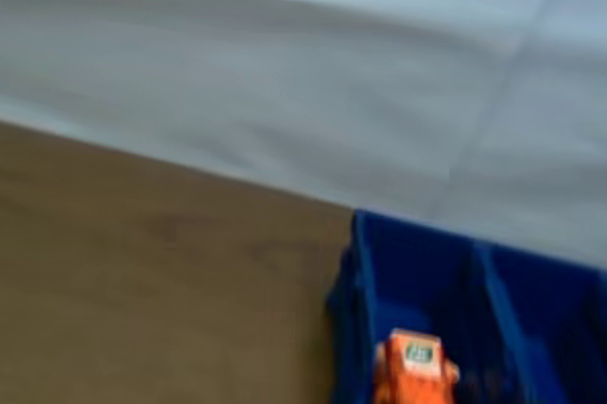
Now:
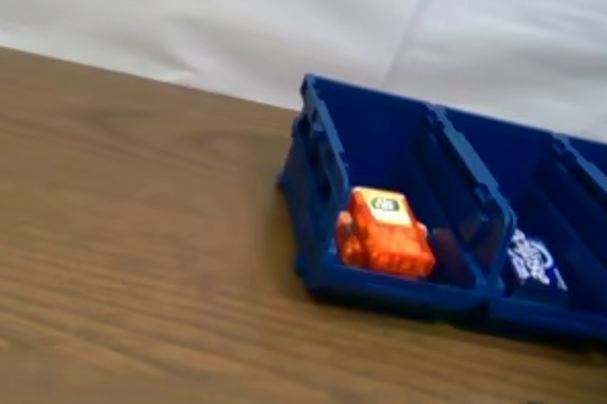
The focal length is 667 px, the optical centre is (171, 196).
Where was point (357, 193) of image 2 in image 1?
[393, 340]
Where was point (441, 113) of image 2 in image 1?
[486, 255]
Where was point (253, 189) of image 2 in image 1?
[301, 311]
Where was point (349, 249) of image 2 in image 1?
[380, 396]
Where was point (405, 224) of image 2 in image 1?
[435, 377]
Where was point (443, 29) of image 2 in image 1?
[504, 145]
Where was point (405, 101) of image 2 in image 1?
[451, 238]
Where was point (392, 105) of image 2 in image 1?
[439, 241]
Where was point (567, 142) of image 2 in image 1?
out of view
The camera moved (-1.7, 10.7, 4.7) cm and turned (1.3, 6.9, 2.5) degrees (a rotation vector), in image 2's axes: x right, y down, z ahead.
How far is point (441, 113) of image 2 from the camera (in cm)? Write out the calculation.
In image 1: (486, 255)
Lens distortion: small
Corrected for the turn = (486, 255) rotated by (-1.3, -6.9, -2.5) degrees = (396, 256)
Disparity in y = 256 − 113 = 143 px
Pixels from centre = 256 − 196 = 60 px
Depth = (focal length × move down − pixels from centre × move ahead) ÷ disparity = (667 × 10.7 − 60 × 4.7) ÷ 143 = (7136.9 − 282) ÷ 143 = 6854.9 ÷ 143 = 47.9 cm
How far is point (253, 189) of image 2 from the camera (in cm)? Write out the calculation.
In image 1: (301, 311)
Lens distortion: small
Corrected for the turn = (301, 311) rotated by (-1.3, -6.9, -2.5) degrees = (225, 321)
Disparity in y = 321 − 189 = 132 px
Pixels from centre = 321 − 196 = 125 px
Depth = (focal length × move down − pixels from centre × move ahead) ÷ disparity = (667 × 10.7 − 125 × 4.7) ÷ 132 = (7136.9 − 587.5) ÷ 132 = 6549.4 ÷ 132 = 49.6 cm
